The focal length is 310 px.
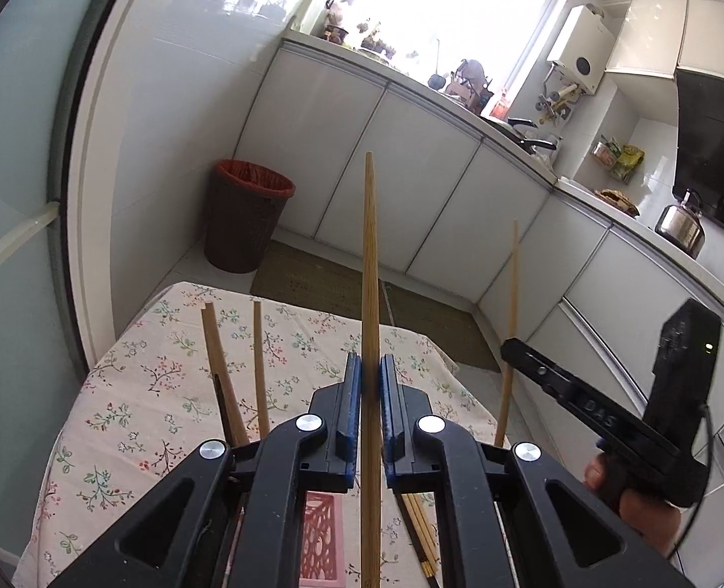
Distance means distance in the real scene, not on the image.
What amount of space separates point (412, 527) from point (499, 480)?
299 mm

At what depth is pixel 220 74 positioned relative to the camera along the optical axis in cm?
52.8

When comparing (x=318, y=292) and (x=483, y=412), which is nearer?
(x=483, y=412)

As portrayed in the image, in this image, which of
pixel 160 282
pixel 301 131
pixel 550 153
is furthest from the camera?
pixel 550 153

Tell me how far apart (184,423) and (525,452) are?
318 mm

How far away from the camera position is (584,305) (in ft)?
2.730

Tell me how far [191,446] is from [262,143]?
1.001 m

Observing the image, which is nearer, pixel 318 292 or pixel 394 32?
pixel 318 292

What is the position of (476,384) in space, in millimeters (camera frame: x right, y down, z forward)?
(408, 325, 1025)

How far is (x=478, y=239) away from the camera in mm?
1220

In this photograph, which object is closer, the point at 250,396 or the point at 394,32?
the point at 250,396

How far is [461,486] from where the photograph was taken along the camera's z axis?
5.6cm

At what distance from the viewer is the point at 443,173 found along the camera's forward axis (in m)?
1.063

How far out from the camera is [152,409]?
0.256 m

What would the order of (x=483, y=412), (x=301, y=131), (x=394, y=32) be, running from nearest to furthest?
(x=483, y=412), (x=301, y=131), (x=394, y=32)

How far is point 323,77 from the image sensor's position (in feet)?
2.785

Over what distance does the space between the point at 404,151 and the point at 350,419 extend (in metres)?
1.082

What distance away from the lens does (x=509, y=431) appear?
0.879 meters

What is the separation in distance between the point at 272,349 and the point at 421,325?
85.8 cm

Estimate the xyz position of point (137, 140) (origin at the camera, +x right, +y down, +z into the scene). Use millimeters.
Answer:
(-373, -250, 365)

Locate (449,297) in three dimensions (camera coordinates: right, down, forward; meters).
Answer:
(0.398, 0.017, 1.386)

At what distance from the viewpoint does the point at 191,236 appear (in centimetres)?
89.9

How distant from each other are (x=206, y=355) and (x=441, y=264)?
1096 mm
